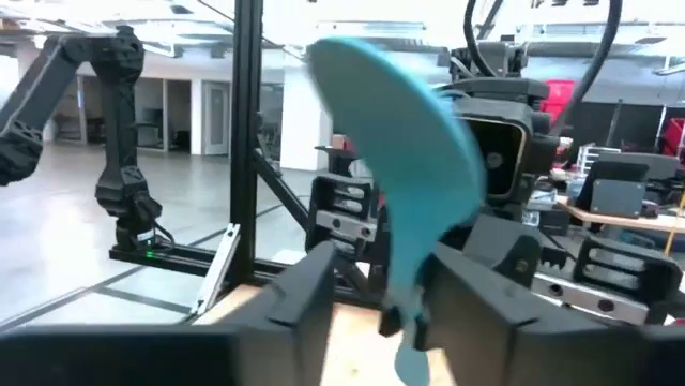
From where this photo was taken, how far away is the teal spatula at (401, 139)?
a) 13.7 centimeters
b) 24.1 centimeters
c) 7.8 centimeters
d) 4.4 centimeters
c
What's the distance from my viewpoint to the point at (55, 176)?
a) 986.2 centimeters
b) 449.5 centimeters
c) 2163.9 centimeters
b
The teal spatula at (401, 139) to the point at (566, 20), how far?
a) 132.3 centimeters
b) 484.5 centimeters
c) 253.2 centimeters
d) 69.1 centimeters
b
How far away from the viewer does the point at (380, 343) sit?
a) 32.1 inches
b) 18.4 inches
b
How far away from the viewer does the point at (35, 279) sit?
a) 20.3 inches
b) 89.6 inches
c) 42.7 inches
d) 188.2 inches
b
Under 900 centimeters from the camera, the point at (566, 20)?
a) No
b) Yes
b
